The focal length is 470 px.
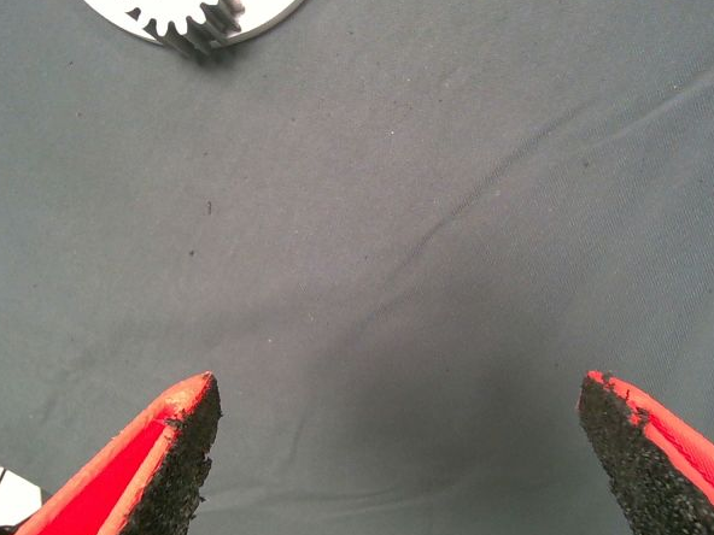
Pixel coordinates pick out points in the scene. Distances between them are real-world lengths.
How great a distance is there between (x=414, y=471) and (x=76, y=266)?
19.0cm

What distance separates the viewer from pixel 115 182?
0.22 meters

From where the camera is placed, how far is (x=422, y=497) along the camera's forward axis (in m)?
0.22

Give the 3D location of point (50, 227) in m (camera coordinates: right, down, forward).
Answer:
(-0.147, -0.019, 0.221)

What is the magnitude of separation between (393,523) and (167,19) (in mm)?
245

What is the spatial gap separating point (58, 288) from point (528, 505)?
25.1cm

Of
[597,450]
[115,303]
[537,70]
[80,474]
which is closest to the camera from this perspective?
[80,474]

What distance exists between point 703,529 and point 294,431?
0.18m

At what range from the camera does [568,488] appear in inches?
8.51

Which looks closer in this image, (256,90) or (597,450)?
(597,450)

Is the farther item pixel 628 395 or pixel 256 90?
pixel 256 90

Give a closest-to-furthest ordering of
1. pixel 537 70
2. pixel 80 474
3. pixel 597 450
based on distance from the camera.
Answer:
pixel 80 474 < pixel 597 450 < pixel 537 70

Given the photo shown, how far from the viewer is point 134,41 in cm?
20.9

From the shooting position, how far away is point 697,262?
0.672 feet

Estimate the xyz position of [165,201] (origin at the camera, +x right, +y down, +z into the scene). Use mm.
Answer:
(-89, -30, 216)

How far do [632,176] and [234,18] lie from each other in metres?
0.18

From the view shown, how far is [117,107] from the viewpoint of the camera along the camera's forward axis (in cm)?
21.3

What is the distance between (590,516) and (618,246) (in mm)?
129

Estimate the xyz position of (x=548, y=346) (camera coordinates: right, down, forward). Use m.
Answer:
(0.088, 0.036, 0.212)

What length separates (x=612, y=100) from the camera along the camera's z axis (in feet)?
0.66

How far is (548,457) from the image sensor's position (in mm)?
216

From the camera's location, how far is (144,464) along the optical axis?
6.8cm

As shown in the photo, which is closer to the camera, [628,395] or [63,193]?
[628,395]
